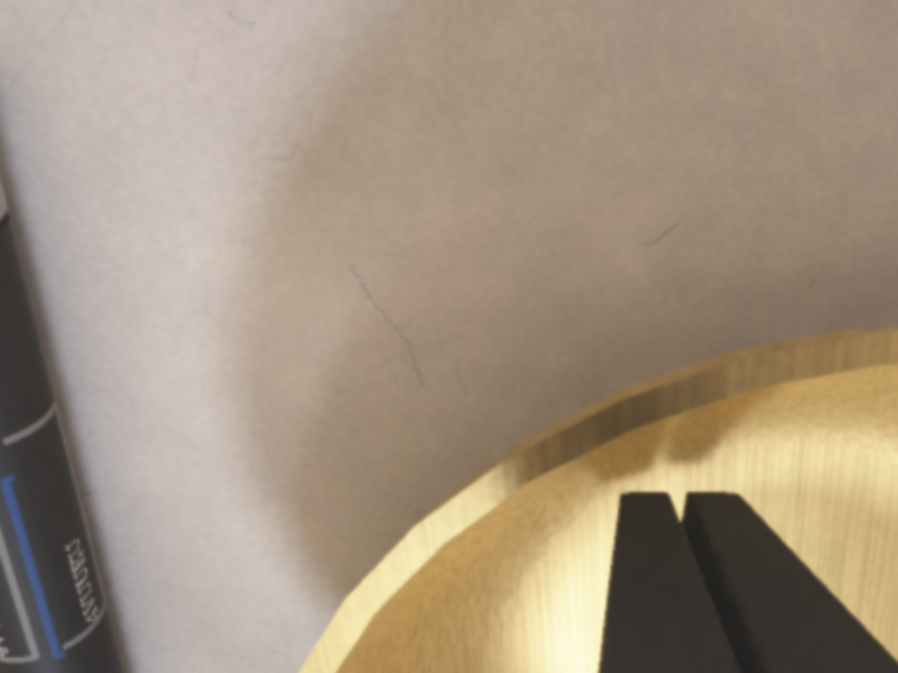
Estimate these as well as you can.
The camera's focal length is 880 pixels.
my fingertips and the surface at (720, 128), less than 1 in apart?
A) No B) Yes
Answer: A
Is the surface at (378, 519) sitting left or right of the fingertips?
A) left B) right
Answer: A
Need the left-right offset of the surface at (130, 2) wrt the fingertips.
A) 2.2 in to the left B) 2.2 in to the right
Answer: A
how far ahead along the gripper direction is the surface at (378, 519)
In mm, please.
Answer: 9 mm
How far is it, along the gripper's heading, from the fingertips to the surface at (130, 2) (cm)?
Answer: 1.0 cm
